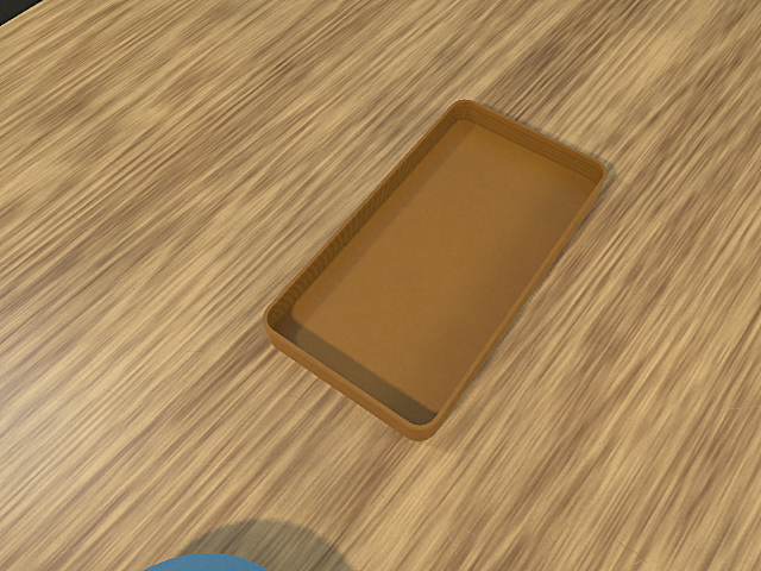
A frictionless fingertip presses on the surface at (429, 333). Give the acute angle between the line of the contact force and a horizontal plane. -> 90°
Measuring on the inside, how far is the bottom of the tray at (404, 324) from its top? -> 1.5 centimeters
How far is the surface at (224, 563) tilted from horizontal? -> 0°
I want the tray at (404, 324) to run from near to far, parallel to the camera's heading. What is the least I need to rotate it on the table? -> 37°
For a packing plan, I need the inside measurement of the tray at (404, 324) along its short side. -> 9.4 centimeters
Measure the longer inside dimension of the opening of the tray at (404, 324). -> 18.0 centimeters
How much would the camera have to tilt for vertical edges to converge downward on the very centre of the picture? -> 31°
